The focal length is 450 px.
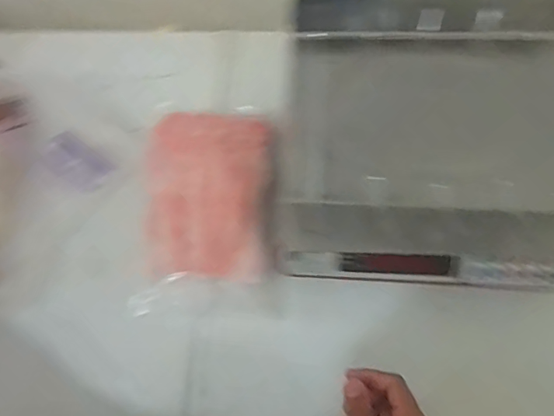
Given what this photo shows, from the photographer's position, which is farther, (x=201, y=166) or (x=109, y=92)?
(x=109, y=92)

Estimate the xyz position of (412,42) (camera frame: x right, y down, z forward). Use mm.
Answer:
(174, -213, 589)

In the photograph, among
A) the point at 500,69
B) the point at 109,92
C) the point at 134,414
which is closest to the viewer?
the point at 134,414

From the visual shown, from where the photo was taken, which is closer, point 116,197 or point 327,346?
point 327,346

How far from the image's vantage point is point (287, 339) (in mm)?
539

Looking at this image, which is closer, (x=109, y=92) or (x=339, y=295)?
(x=339, y=295)

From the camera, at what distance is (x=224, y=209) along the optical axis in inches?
22.42

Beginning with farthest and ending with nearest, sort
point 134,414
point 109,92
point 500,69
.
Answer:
point 109,92 → point 500,69 → point 134,414

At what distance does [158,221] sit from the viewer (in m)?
0.579

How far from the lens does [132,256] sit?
0.566 meters

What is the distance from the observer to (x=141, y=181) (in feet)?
1.993

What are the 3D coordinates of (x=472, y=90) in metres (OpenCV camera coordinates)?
(0.240, -0.145, 0.568)

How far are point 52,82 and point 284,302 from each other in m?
0.496

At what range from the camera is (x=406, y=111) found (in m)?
0.555

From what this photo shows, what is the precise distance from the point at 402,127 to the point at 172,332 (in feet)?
1.217

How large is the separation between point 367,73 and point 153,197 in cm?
32.0

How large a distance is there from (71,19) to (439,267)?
800 millimetres

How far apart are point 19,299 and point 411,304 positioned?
0.481m

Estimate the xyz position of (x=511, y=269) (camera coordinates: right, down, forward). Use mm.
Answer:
(266, 70, 529)

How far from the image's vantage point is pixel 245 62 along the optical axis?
2.392 feet

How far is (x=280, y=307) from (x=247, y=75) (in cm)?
38.0

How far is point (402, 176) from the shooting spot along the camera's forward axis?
52.6 centimetres

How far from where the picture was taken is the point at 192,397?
0.524 meters
